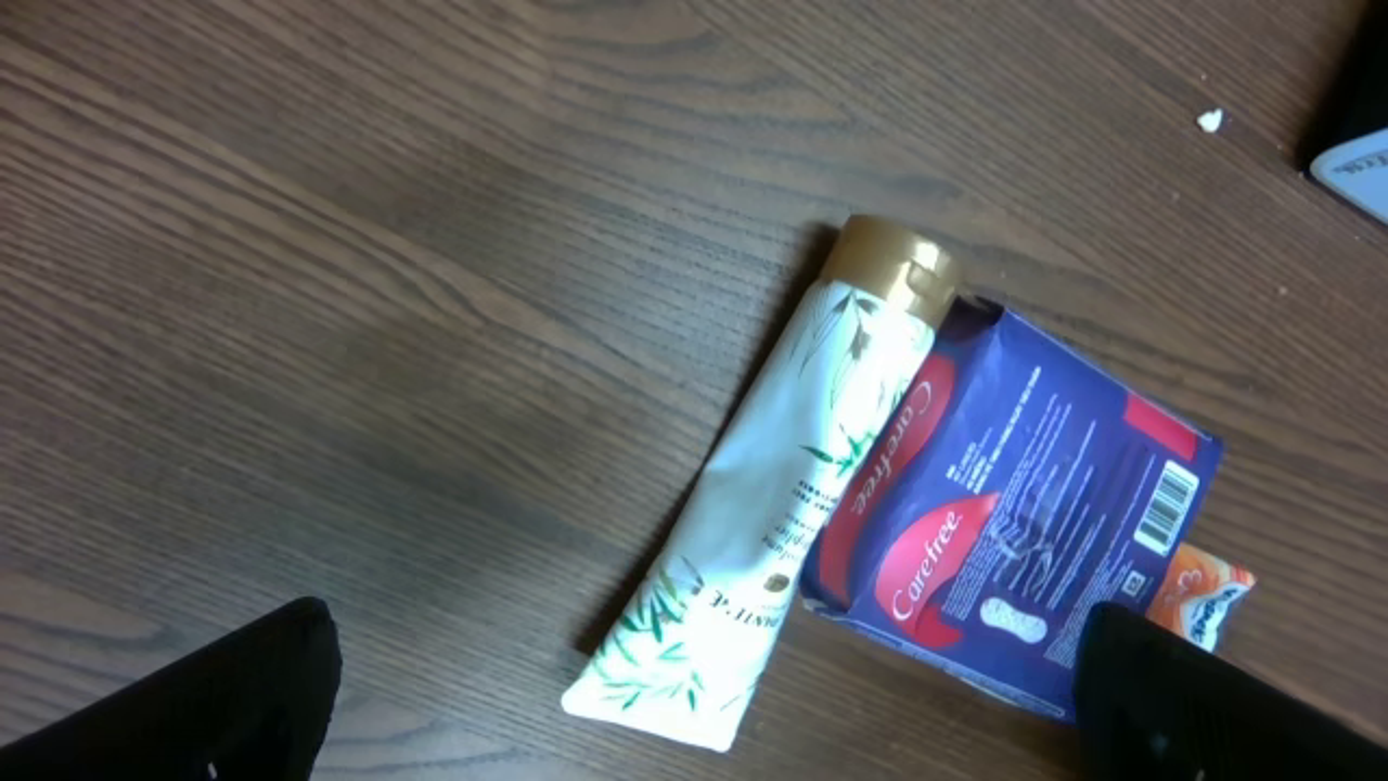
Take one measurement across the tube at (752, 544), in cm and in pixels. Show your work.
Real size ≈ 20.9 cm
Endpoints: (641, 730), (933, 242)
Apparent size = √((933 - 641)² + (730 - 242)²) = 569 px
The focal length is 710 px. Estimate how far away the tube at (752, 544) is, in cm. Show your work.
Depth = focal length × real size / apparent size = 710 × 20.9 / 569 = 26.1 cm
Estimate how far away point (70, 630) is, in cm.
24.2
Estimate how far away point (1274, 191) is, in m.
0.32
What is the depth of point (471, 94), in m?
0.25
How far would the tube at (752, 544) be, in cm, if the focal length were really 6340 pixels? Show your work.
Depth = focal length × real size / apparent size = 6340 × 20.9 / 569 = 232.9 cm
